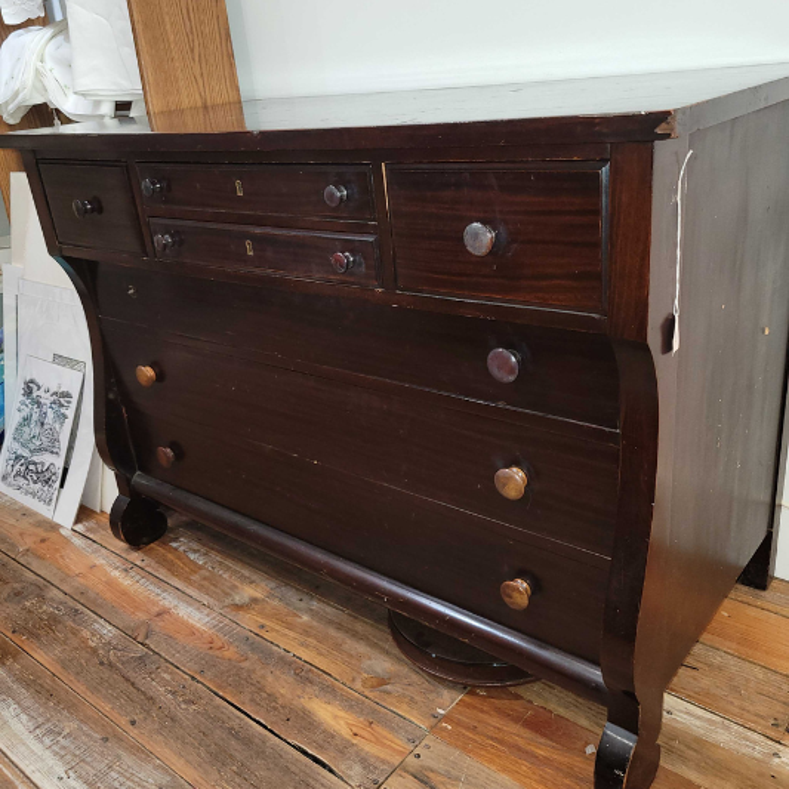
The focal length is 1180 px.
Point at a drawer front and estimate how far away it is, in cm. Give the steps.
Location: (376, 341)
Endpoints: (96, 287), (616, 385)
Span in the image = √((616 − 96)² + (385 − 287)²) = 529 px
Physical span ≈ 87.2 cm
Distance from the camera = focal length × physical span / span in the image = 1180 × 87.2 / 529 = 194.5 cm
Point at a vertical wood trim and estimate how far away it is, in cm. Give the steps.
Location: (629, 240)
Endpoints: (628, 339), (632, 142)
Span in the image = √((632 − 628)² + (339 − 142)²) = 197 px
Physical span ≈ 25.9 cm
Distance from the camera = focal length × physical span / span in the image = 1180 × 25.9 / 197 = 155.1 cm
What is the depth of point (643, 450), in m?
1.705
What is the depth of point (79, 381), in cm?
287.2
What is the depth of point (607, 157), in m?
1.543
